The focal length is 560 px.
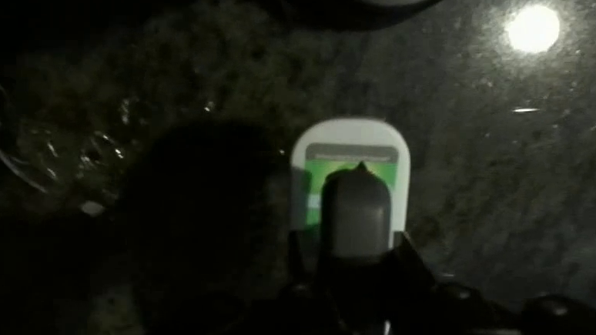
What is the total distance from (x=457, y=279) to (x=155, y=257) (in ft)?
0.512

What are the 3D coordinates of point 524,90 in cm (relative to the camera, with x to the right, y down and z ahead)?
(10.8, -3.6, 28.7)

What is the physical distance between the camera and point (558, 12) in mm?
283

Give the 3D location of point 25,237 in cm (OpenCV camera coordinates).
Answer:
(-13.6, 3.5, 26.8)

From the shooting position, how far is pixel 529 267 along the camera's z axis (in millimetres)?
303

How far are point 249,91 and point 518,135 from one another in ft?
0.438

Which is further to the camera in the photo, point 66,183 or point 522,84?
point 522,84

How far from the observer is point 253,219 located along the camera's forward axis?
0.920 feet

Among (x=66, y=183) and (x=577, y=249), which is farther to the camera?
(x=577, y=249)

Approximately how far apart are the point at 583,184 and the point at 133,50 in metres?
0.230

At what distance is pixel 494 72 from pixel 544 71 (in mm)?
24

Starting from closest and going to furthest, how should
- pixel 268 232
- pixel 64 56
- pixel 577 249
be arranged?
pixel 64 56 < pixel 268 232 < pixel 577 249

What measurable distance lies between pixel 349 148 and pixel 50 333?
197 mm

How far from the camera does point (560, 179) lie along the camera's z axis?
296 millimetres

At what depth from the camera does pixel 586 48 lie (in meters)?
0.287

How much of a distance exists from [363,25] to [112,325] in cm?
19.4

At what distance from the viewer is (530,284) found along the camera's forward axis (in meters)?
0.304

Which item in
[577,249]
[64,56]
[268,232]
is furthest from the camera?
[577,249]

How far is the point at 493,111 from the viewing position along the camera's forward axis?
0.287m

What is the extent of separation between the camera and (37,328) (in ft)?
0.904

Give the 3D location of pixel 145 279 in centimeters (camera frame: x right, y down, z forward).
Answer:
(-7.8, 5.7, 27.9)

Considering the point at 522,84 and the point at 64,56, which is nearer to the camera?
the point at 64,56

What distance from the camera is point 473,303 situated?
12.6 cm
